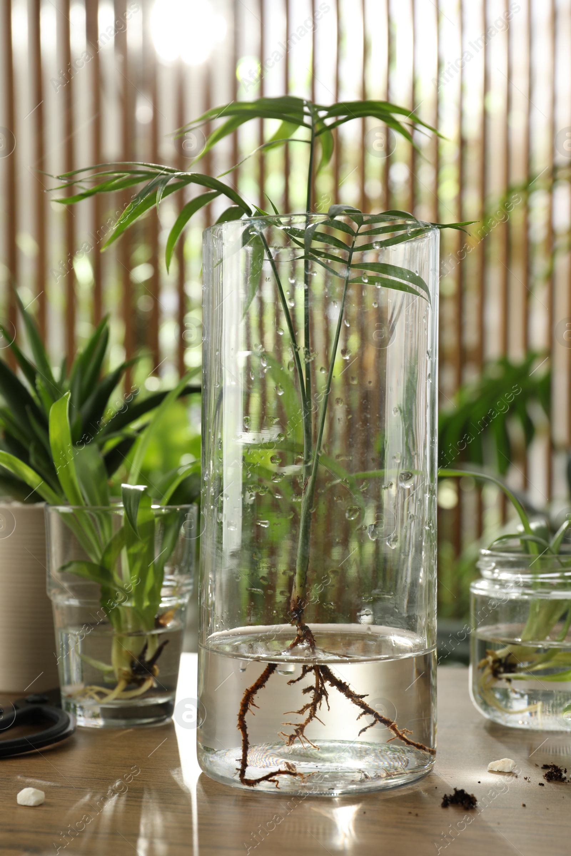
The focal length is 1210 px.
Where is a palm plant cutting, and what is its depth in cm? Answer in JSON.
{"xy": [312, 467], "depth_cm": 61.0}
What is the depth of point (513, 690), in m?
0.717
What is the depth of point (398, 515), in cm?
62.0
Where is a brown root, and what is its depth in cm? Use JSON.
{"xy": [308, 707], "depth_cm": 59.6}
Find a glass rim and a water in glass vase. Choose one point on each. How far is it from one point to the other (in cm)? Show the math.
Glass rim: pixel (325, 217), depth: about 60.6 cm
Water in glass vase: pixel (319, 702), depth: about 59.7 cm
Difference in the image plane: about 24.2 cm
Depth difference = 60.6 - 59.7 = 0.9 cm
Total distance = sqrt(difference in the image plane^2 + depth difference^2) = sqrt(24.2^2 + 0.9^2) = 24.2 cm
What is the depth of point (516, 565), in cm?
73.5
